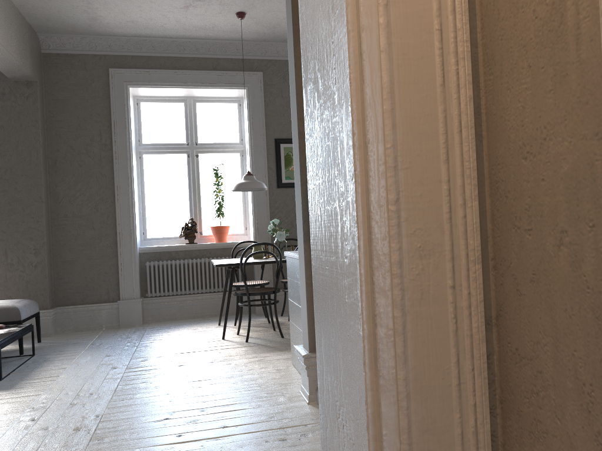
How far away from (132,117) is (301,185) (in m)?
3.95

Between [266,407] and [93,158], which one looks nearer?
[266,407]

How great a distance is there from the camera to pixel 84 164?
5.92 meters

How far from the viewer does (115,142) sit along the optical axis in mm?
5968

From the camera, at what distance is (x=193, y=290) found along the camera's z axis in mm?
6325

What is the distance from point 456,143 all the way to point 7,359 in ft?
16.2

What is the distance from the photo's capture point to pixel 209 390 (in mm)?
3378

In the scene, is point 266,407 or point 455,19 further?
point 266,407

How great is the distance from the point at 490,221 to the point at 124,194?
18.6 ft

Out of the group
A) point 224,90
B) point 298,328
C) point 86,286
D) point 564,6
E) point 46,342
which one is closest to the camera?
point 564,6

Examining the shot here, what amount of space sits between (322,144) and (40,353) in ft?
15.5

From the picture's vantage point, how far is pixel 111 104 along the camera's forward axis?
5.96m

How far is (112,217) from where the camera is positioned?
598 centimetres

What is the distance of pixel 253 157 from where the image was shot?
6.35 metres

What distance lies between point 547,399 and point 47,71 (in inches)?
252

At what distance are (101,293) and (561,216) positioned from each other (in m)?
5.97

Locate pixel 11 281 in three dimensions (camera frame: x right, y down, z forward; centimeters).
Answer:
(-332, 60, 553)

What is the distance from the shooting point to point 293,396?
317 centimetres

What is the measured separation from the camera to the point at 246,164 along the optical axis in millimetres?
6713

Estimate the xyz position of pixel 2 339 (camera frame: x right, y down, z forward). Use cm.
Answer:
(-245, 87, 398)

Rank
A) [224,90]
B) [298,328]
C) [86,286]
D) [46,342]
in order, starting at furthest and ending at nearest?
[224,90] > [86,286] > [46,342] > [298,328]

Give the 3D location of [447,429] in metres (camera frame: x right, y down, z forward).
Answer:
(0.21, 0.34, 0.88)

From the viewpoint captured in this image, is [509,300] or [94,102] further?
[94,102]
